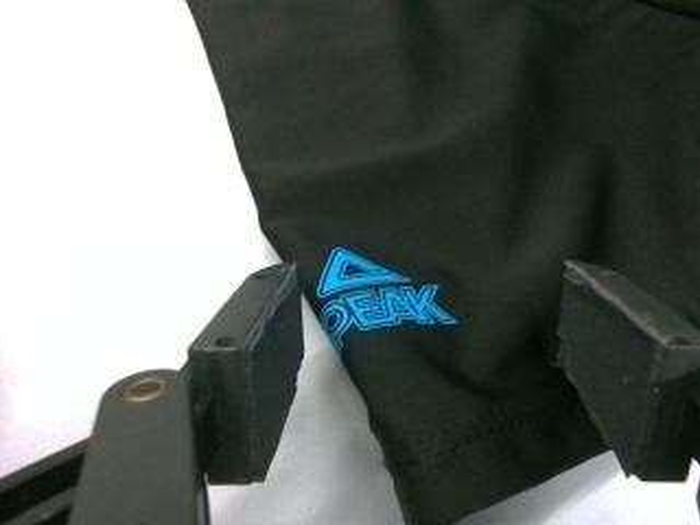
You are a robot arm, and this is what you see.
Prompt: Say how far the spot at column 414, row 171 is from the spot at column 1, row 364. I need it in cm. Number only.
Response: 11.4

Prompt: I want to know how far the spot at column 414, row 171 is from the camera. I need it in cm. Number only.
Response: 12.5

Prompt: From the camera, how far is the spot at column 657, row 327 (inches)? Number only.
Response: 2.6

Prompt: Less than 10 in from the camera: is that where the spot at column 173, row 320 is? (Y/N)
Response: Y.

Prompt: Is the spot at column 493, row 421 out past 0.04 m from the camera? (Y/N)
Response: Y.

